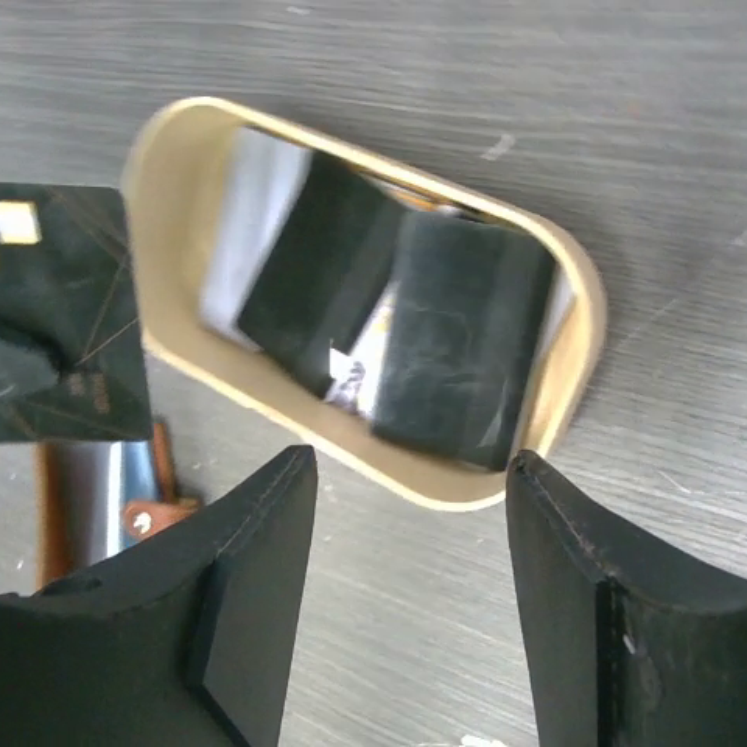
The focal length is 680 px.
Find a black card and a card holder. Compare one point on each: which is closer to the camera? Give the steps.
Black card: at (17, 245), depth ~ 17.1 cm
Card holder: at (475, 271), depth ~ 22.6 cm
Depths: 17.1 < 22.6
Closer: black card
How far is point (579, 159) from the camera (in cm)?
23.0
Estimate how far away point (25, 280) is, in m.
0.176
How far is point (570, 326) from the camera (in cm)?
22.2
